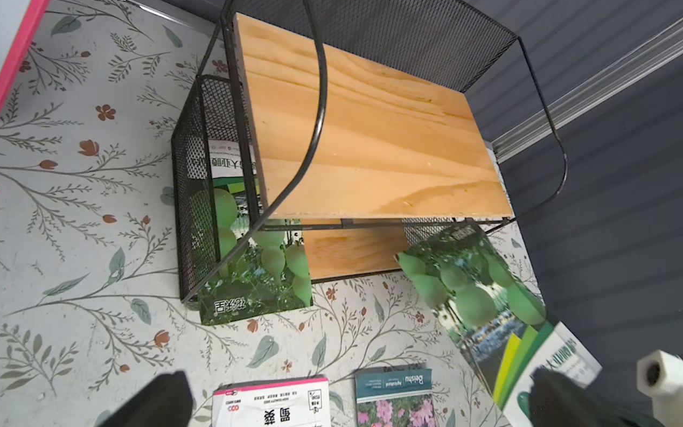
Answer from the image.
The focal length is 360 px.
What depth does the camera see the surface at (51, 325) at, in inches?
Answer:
Somewhere near 10.9 inches.
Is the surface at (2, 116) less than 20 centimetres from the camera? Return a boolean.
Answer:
false
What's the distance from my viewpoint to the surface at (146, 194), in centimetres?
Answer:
Roughly 34.4 centimetres.
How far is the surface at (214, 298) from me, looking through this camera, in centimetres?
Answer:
I'd estimate 32.6 centimetres.
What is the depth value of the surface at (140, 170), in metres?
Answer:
Maybe 0.349 metres.
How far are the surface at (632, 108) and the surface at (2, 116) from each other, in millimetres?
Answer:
I'd say 889 millimetres.
